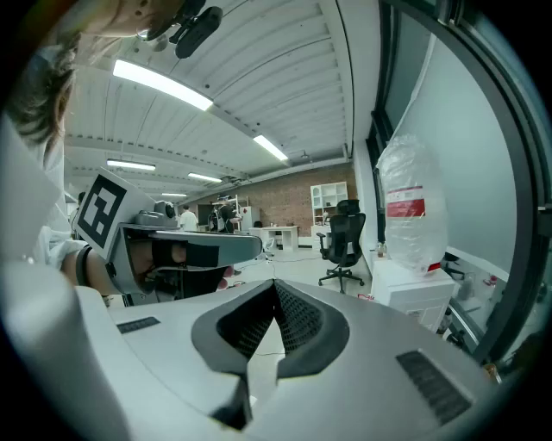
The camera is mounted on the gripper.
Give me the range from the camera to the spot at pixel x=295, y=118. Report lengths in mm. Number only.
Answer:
2110
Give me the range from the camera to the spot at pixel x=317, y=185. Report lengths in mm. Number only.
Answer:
3724
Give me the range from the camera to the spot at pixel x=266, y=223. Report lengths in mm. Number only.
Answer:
4780
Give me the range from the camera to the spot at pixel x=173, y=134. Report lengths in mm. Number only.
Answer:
2000
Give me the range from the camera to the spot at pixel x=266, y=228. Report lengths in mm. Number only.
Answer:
4259
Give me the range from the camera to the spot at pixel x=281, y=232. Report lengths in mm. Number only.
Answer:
4288
